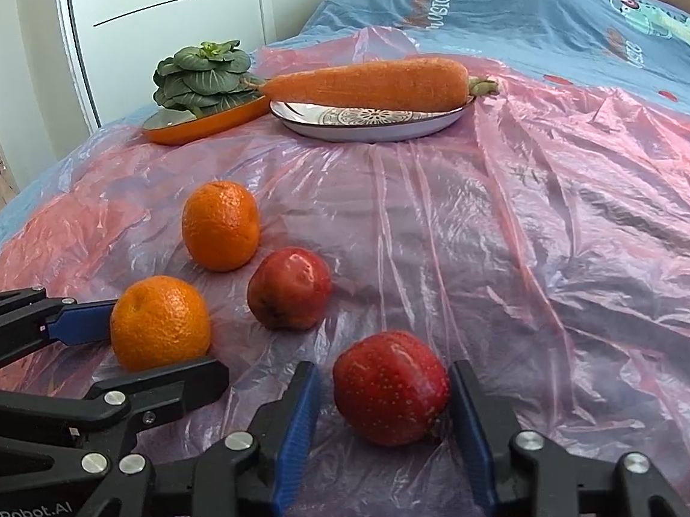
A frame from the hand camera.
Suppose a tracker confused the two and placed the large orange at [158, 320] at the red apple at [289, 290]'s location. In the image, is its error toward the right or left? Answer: right
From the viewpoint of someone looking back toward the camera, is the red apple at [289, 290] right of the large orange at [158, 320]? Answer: no
